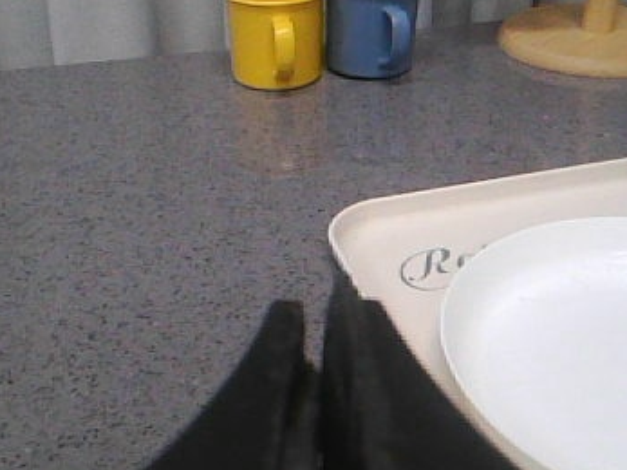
How far does the camera sit from the surface at (486, 302)?

15.4 in

Could you check which is nearer to the camera, the surface at (244, 443) or the tray at (374, 243)?

the surface at (244, 443)

If I'm looking through this camera, how far away is the surface at (141, 221)?

18.7 in

At what distance from the camera does the surface at (291, 4) appear?

23.3 in

Along the viewing direction, how far away is the surface at (140, 206)?

19.2 in

If I'm looking through this camera, how far away is the surface at (517, 125)?

22.5 in

Tell me the distance from the viewpoint to the surface at (624, 55).

25.6 in

Give me the direct distance from the surface at (141, 221) to the tray at (374, 243).

5.0 in

